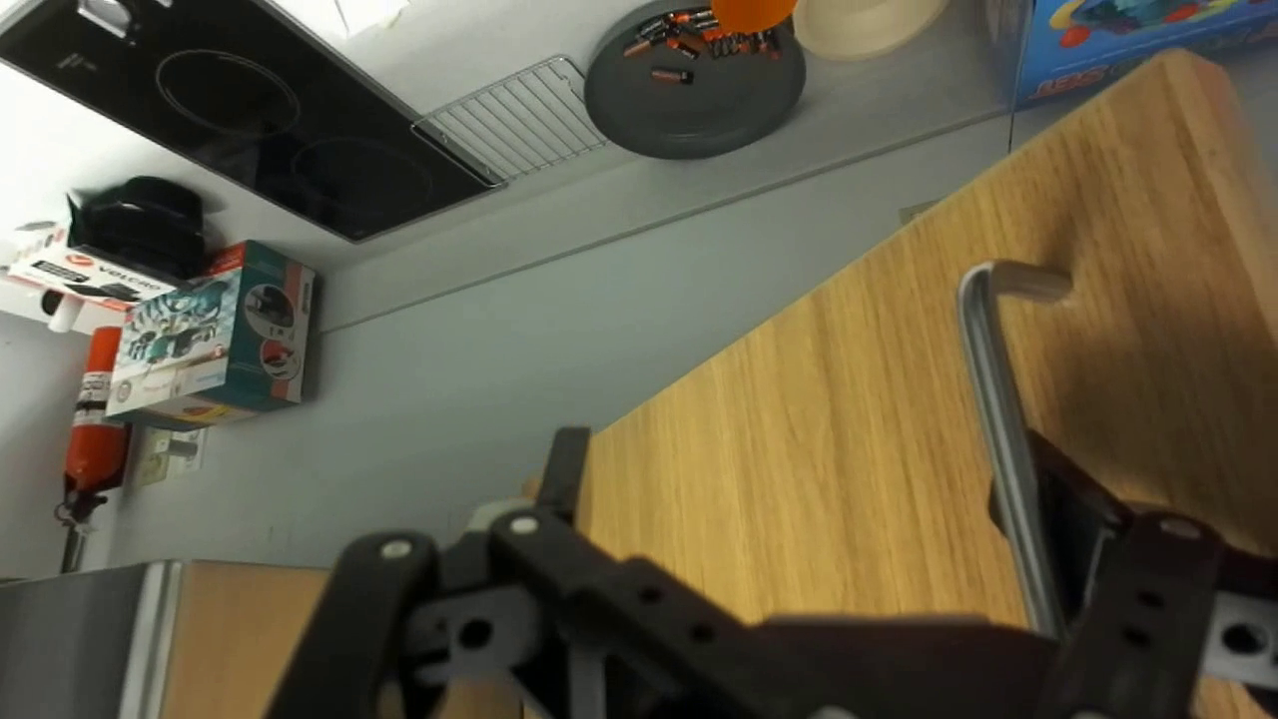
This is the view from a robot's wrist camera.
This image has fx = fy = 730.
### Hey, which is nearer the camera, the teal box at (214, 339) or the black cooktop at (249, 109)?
the black cooktop

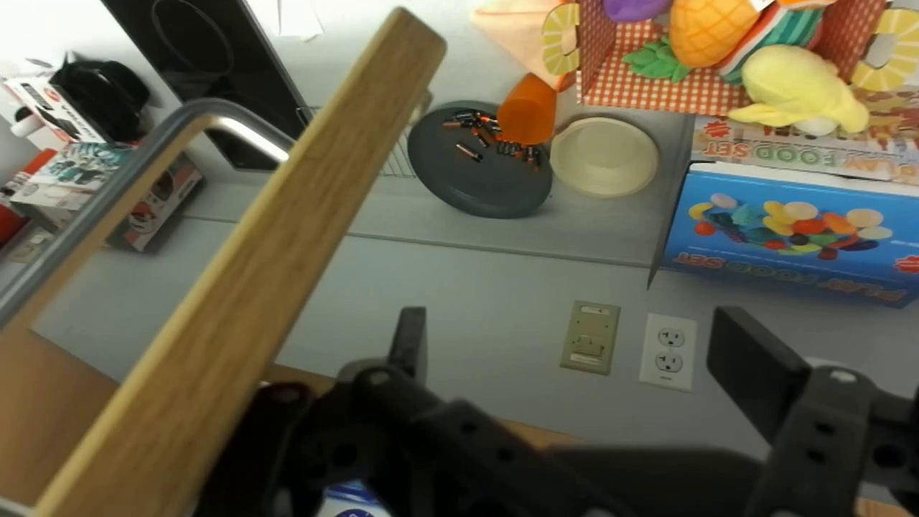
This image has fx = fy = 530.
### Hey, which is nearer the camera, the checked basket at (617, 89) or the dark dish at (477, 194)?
the checked basket

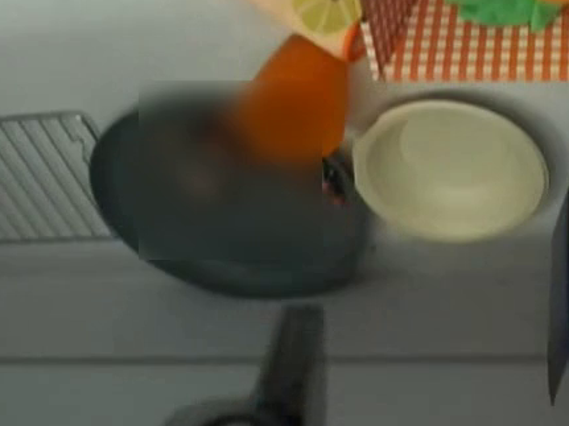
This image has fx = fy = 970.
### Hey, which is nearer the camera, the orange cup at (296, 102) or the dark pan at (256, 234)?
the orange cup

